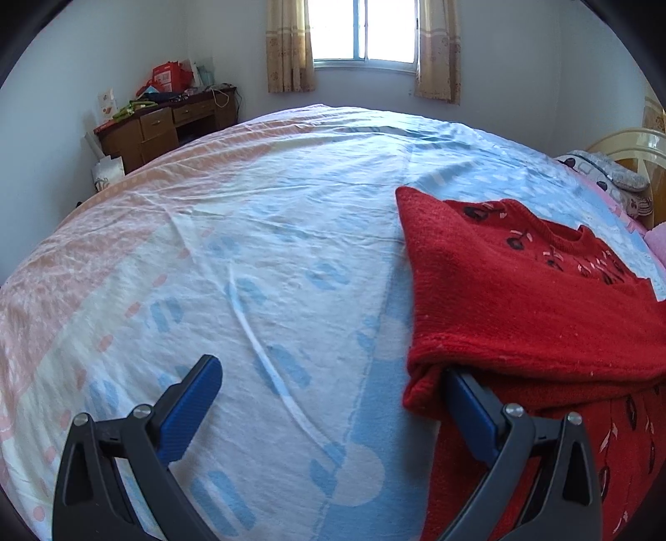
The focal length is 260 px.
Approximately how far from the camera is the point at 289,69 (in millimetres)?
1458

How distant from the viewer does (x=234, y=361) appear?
12.0 cm

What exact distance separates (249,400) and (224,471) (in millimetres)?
37

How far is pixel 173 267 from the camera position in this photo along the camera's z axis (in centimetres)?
17.2

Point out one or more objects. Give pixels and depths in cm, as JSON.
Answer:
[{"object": "bed sheet", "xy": [249, 249], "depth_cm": 18.8}, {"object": "red knit sweater", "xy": [520, 300], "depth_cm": 11.6}, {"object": "cluttered wooden desk", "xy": [166, 121], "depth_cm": 116.6}]

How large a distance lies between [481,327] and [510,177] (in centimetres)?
42.3

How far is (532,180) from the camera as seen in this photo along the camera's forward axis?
35.5cm

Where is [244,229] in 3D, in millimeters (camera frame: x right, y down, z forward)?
(-69, -48, 209)

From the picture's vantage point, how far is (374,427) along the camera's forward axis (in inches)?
3.80

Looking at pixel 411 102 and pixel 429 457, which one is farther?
pixel 411 102

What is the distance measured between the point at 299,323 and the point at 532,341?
0.415 feet

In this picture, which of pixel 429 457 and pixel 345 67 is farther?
pixel 345 67

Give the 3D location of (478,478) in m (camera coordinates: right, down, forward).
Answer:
(0.062, 0.079, 0.066)

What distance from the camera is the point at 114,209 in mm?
251

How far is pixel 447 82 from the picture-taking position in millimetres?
1230

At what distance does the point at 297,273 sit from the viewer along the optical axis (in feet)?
0.55

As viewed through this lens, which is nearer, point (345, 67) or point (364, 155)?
point (364, 155)

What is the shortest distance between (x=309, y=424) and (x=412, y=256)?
109mm
